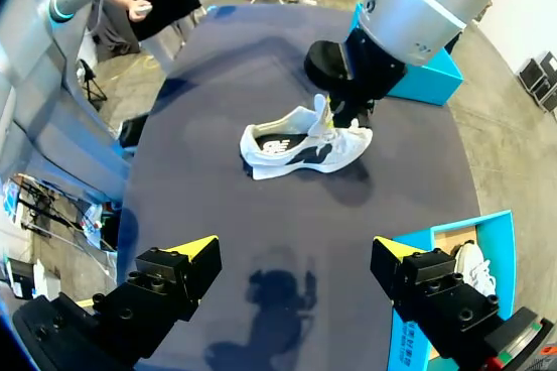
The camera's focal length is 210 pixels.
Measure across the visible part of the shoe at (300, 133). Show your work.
True span ≈ 13.6 cm
Opposite edges: (291, 112), (318, 170)
Apparent span = √((318 - 291)² + (170 - 112)²) = 64 px
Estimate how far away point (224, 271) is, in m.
0.365
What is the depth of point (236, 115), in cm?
51.4
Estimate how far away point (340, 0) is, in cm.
248.8
